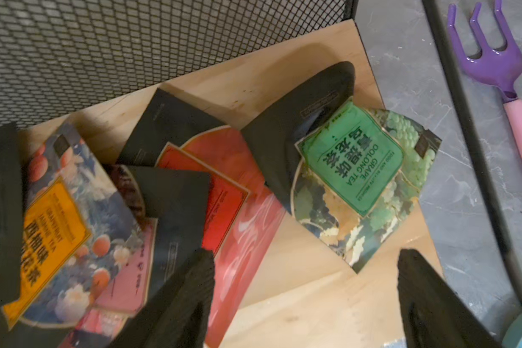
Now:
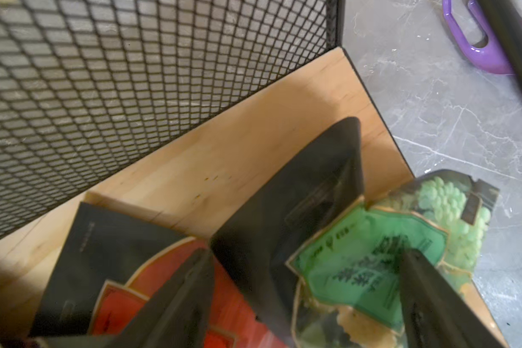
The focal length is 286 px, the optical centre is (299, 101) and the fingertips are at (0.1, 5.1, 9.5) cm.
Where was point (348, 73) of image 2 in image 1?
[355, 39]
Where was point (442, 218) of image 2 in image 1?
[401, 139]
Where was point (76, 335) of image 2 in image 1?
[147, 168]
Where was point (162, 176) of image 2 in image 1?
[215, 83]
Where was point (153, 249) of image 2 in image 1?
[201, 128]
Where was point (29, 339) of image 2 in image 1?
[116, 165]
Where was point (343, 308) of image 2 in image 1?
[328, 189]
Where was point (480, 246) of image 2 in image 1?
[426, 176]
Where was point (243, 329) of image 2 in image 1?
[255, 188]
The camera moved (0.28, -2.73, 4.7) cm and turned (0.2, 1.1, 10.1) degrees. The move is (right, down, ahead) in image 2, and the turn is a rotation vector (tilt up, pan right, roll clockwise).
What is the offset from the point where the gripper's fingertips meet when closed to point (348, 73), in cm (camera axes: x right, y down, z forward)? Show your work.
Same point in image 1: (355, 39)
Lens distortion: small, but non-square pixels can throw off triangulation
Depth: about 11.5 cm
Right of the camera = (x - centre x) * depth / focal length = (348 - 299) * 11.5 / 286 = 2.0 cm
Down from the camera = (y - centre y) * depth / focal length = (73 - 101) * 11.5 / 286 = -1.1 cm
Offset = (right, down, depth) - fingertips = (2.0, -1.1, 11.5) - (0.1, 5.1, 9.5) = (1.9, -6.2, 2.0) cm
Is that point where the fingertips would close? no
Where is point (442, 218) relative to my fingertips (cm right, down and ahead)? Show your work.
Same point in image 1: (401, 139)
Lens distortion: small
With the camera's turn undone = (401, 139) rotated by (-0.2, -1.1, -10.1) degrees = (400, 122)
Parallax in y = 122 - 218 = -96 px
Pixels from centre = 122 - 101 = 21 px
Depth = (focal length * move down - pixels from centre * move ahead) / parallax = (286 * (-2.73) - 21 * 4.7) / (-96) = (-780.78 - 98.7) / (-96) = -879.48 / (-96) = 9.2 cm
Right of the camera: about 4.5 cm
Down from the camera: about 3.5 cm
Offset = (right, down, depth) - fingertips = (4.5, 3.5, 9.2) - (0.1, 5.1, 9.5) = (4.4, -1.6, -0.3) cm
Is that point where the fingertips would close? maybe
